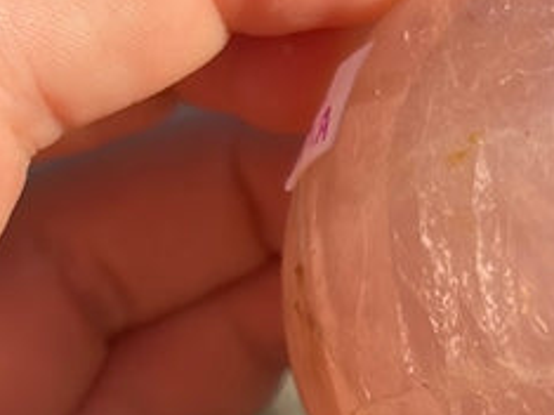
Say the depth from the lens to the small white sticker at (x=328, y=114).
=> 18.0 centimetres
